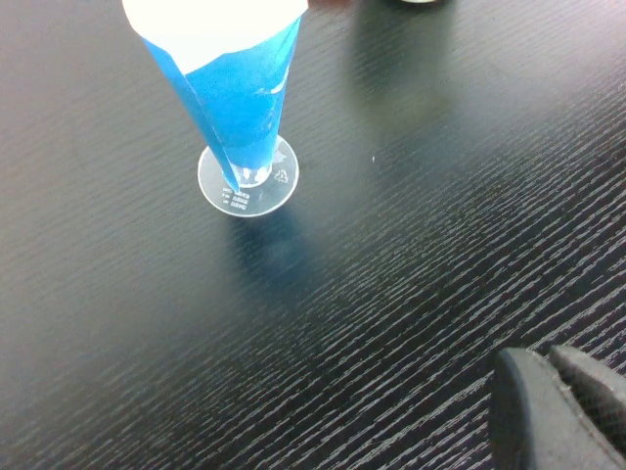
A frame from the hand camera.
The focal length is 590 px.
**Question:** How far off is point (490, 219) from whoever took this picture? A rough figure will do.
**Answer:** 0.30 meters.

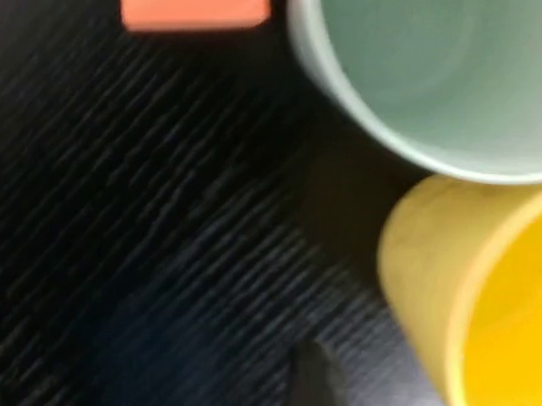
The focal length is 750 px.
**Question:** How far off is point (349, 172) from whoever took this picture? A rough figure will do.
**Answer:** 0.24 meters.

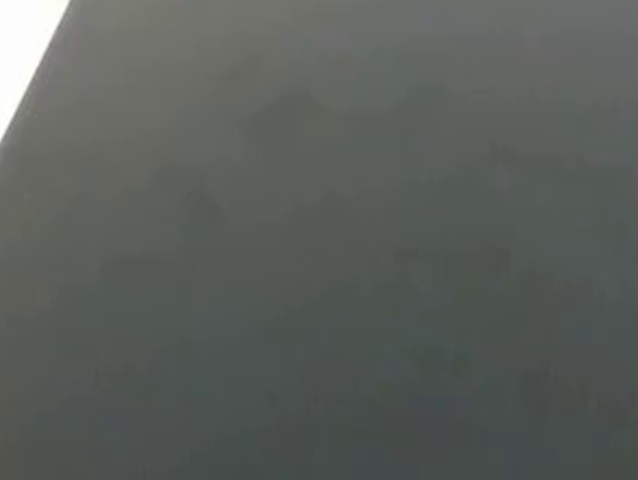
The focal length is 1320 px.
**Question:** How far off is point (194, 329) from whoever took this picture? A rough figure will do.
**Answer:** 0.30 meters.

